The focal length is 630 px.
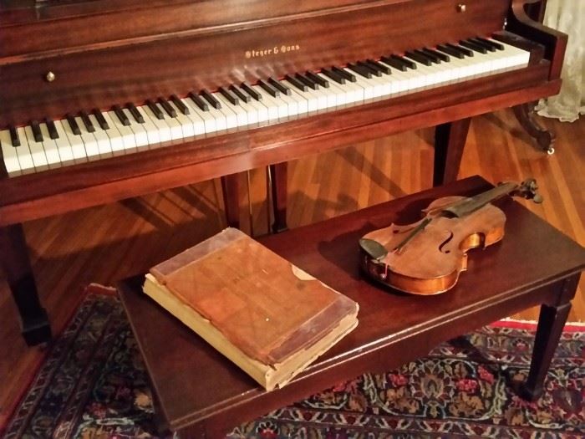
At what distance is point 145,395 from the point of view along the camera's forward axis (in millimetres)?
1728

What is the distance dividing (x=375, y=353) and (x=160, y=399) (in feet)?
1.36

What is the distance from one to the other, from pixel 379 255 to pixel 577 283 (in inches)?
18.8

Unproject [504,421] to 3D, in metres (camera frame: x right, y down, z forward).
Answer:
(0.55, 0.52, 1.63)

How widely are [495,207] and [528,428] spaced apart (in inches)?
23.3

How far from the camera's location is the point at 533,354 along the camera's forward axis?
1589 millimetres

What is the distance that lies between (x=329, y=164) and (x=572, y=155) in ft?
3.61

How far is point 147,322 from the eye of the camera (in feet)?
4.10

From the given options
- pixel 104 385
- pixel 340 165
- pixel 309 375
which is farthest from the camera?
pixel 340 165

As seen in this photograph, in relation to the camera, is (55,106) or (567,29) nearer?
(55,106)

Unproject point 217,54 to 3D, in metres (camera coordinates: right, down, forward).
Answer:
(-0.19, -0.42, 1.60)

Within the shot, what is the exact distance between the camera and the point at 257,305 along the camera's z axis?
1216 mm

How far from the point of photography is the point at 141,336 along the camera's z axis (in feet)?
4.00

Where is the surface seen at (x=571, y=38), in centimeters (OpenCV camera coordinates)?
(135, -88, 307)

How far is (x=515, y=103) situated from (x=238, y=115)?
84 cm

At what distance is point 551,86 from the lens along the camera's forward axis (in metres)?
1.86

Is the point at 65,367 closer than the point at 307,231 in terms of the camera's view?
No

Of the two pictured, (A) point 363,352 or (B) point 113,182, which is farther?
(B) point 113,182

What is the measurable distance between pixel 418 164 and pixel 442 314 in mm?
1676

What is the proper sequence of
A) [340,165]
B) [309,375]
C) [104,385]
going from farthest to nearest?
[340,165], [104,385], [309,375]

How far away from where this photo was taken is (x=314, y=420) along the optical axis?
1.65 metres

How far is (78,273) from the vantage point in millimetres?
2219

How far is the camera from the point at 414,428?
5.31 feet
